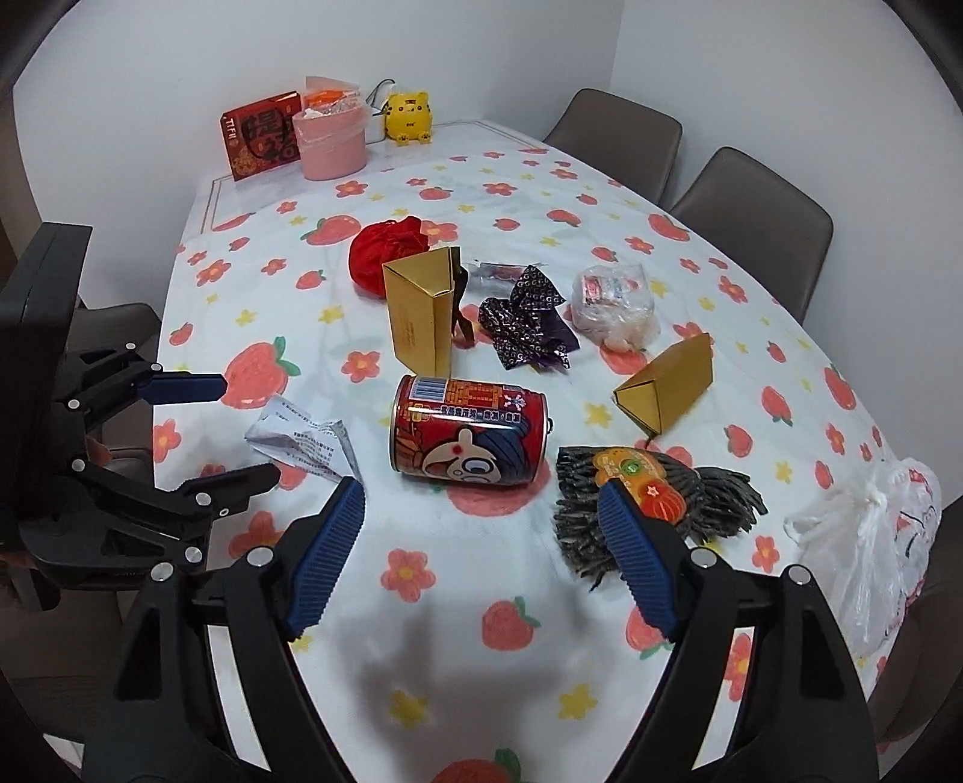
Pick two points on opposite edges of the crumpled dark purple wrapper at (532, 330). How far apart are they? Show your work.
Physical size ~ 7.3 cm
Edge pixels: (511, 291), (553, 368)
Apparent size = sqrt((553 - 511)**2 + (368 - 291)**2) = 88 px
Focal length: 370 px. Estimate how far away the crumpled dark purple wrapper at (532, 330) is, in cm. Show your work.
Depth = focal length * physical size / apparent size = 370 * 7.3 / 88 = 30.7 cm
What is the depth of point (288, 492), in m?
0.231
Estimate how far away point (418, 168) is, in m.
0.568
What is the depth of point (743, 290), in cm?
43.0
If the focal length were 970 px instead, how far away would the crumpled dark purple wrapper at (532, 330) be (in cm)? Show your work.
Depth = focal length * physical size / apparent size = 970 * 7.3 / 88 = 80.5 cm
